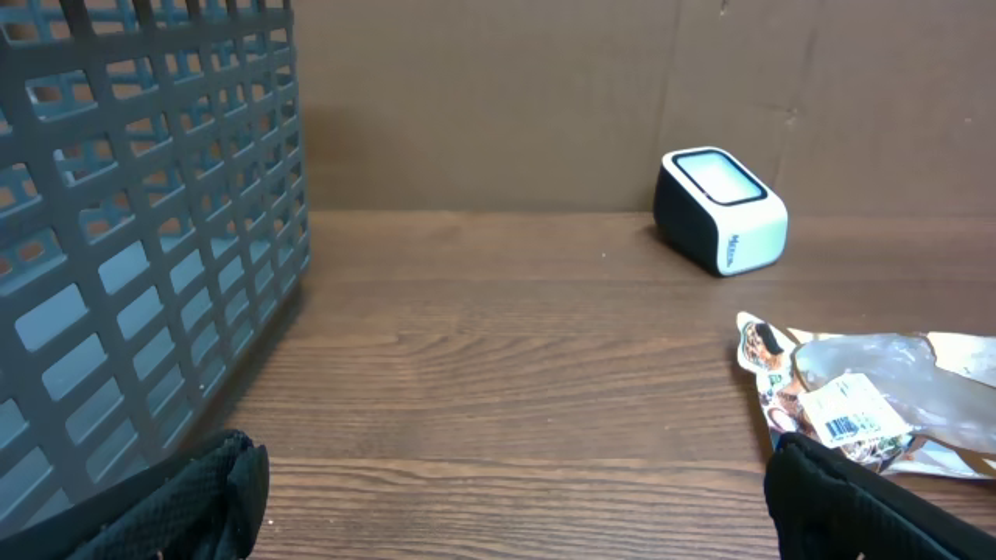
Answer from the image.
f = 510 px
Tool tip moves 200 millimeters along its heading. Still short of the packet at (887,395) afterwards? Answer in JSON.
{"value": false}

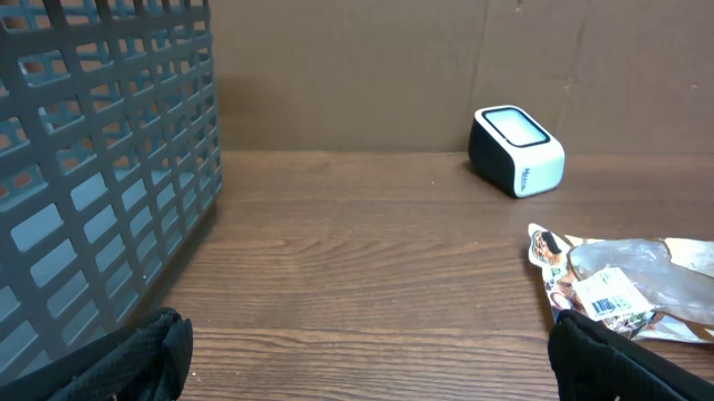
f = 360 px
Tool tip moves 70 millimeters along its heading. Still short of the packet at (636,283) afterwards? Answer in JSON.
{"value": true}

